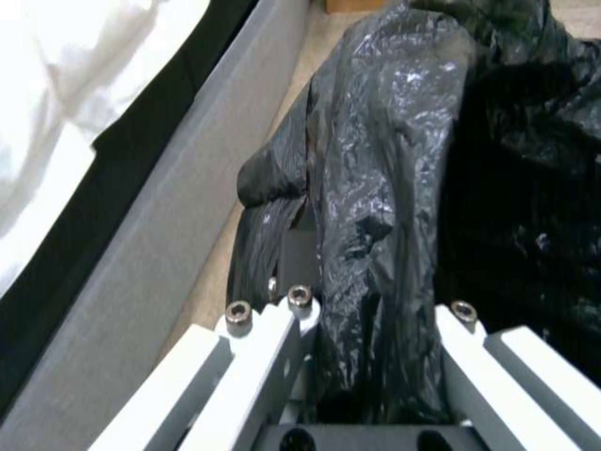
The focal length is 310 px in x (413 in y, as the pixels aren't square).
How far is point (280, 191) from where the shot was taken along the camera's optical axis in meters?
0.15

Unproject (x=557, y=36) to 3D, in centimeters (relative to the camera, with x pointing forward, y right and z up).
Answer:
(12.7, 10.7, 5.8)

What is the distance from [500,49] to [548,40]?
23 mm

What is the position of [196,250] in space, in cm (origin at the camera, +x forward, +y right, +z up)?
(56.2, -18.9, -3.7)

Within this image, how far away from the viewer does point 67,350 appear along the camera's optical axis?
0.35 meters

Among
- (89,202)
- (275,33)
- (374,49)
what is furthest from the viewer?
(275,33)

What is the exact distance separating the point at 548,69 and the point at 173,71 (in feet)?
1.63

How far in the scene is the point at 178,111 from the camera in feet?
1.67

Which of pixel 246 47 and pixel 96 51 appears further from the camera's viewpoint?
pixel 246 47

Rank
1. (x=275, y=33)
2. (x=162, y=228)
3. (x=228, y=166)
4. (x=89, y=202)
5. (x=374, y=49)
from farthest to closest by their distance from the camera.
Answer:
(x=275, y=33) > (x=228, y=166) > (x=162, y=228) > (x=89, y=202) > (x=374, y=49)

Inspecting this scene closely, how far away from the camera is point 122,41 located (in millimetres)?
320

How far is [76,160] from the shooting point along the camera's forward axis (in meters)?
0.30

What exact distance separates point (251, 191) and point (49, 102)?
0.23 metres

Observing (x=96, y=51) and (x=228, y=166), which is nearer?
(x=96, y=51)

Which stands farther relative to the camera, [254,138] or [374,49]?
[254,138]

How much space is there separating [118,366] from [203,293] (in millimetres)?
170

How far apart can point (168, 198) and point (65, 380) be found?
0.22 meters

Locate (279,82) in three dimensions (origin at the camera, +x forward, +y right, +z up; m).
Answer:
(0.811, -0.054, 0.280)

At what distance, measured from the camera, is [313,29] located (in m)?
1.02

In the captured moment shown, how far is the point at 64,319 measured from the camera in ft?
1.15

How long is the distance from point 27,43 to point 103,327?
10.25 inches

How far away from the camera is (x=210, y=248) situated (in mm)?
600

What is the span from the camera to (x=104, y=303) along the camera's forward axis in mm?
392
